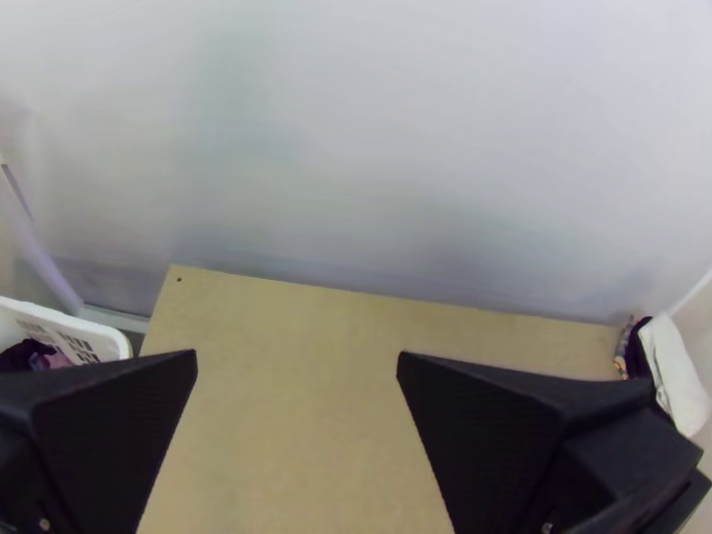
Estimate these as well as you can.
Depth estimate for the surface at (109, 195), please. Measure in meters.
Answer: Roughly 0.449 m.
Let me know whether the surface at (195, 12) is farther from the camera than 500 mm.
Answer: no
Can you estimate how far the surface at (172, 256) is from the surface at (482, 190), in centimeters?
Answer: That's roughly 56.1 cm.
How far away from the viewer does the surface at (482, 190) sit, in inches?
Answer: Estimated at 19.4 in.
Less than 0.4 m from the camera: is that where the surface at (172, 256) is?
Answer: no
